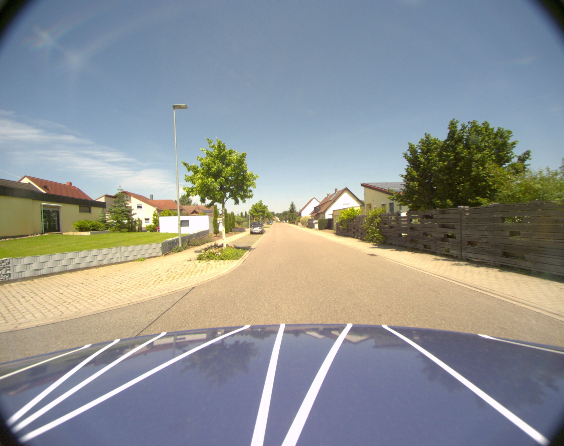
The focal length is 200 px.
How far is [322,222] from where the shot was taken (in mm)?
31753

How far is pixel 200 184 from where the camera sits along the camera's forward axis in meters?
7.90

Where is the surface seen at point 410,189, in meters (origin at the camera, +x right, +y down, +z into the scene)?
(5.47, -1.54, 8.49)

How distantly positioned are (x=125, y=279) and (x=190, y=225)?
21312 millimetres

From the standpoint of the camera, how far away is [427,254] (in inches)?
336

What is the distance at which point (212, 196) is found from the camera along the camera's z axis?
8351 millimetres

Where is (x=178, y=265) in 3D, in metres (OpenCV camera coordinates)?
(-4.29, 1.65, 8.11)

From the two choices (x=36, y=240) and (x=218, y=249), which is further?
(x=36, y=240)

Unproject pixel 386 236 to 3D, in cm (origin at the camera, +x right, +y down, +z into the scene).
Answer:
(608, 65, 1168)

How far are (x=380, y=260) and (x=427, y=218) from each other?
2.71 m

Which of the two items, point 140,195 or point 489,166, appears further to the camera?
point 140,195

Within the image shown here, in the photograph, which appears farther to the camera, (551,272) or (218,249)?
(218,249)

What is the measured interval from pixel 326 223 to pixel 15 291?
3009 centimetres

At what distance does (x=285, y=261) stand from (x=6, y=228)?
18.3 metres

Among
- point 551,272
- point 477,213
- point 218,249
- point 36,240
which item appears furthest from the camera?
point 36,240

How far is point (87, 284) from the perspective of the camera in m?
5.92

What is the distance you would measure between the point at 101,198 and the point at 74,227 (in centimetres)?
3611

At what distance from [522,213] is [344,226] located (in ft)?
42.5

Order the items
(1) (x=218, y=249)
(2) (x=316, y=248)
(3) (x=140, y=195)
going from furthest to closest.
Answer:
(3) (x=140, y=195), (2) (x=316, y=248), (1) (x=218, y=249)

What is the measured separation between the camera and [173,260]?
352 inches

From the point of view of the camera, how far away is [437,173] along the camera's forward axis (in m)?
7.42

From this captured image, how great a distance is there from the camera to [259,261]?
8.78m

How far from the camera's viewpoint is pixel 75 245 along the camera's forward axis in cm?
1214
